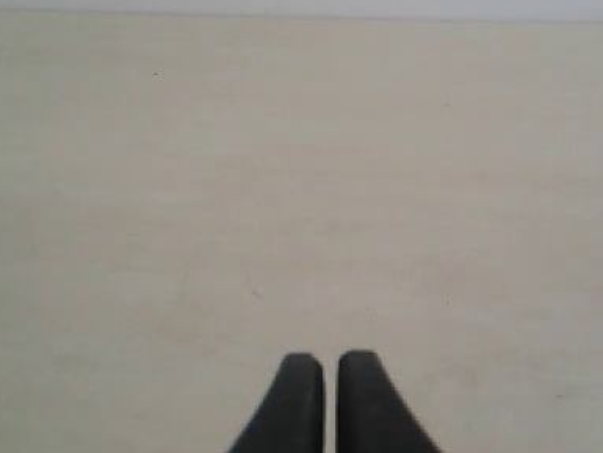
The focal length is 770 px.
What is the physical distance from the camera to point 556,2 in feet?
2.048

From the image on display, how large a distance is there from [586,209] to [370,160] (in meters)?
0.133

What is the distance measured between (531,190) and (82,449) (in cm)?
28.0

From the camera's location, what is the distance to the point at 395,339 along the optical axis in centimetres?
36.2

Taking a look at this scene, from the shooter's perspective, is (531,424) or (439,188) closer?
(531,424)

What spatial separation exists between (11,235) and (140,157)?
0.318 feet

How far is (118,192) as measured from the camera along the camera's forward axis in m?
0.473

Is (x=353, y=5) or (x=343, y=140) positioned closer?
(x=343, y=140)

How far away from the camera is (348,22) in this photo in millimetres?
662

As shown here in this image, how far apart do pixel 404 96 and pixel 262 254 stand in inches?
7.77

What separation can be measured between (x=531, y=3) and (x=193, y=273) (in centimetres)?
39.2

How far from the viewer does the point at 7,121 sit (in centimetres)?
55.0

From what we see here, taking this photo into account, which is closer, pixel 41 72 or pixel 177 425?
pixel 177 425

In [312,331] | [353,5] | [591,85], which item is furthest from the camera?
[353,5]

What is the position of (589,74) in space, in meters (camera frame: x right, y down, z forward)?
(0.213, -0.112, 0.561)

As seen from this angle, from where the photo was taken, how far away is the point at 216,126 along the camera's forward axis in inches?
20.88

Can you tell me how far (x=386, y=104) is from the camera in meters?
0.541

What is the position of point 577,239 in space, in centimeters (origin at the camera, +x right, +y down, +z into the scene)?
(14.8, 0.7, 41.0)

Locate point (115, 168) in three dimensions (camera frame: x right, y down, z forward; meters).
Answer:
(-0.118, -0.037, 0.494)

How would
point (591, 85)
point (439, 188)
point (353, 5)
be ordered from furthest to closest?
point (353, 5), point (591, 85), point (439, 188)

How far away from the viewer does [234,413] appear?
1.097ft

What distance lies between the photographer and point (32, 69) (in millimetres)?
616

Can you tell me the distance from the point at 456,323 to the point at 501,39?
331mm
